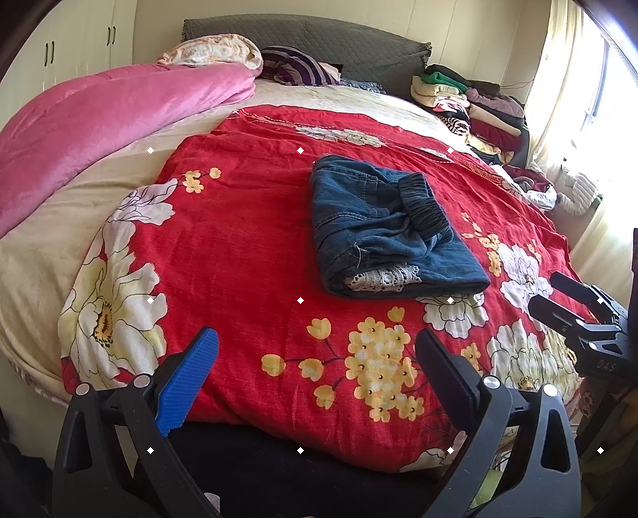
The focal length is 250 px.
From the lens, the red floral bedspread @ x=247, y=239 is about 23.1 cm away.
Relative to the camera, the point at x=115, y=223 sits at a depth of 19.2 cm.
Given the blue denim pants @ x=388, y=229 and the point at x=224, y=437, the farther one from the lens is the blue denim pants @ x=388, y=229.
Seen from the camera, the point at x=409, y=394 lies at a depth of 16.6 cm.
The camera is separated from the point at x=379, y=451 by 14.2 cm.
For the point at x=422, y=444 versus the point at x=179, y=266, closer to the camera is the point at x=422, y=444.
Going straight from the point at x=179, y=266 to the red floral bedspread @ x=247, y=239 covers 7.1 cm.
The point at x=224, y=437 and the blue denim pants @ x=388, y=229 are 21.3 cm apart.
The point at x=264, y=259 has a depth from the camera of 21.8 cm.
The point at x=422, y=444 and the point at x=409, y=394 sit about 4.9 cm from each other.
